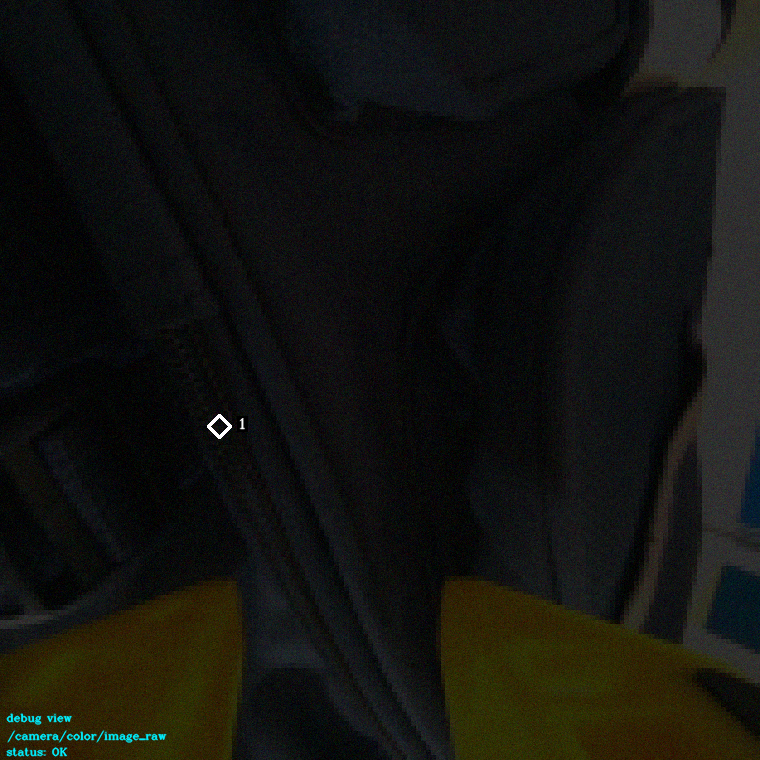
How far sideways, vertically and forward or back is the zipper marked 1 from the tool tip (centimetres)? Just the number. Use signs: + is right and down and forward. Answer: (-1.8, -2.7, 0.9)
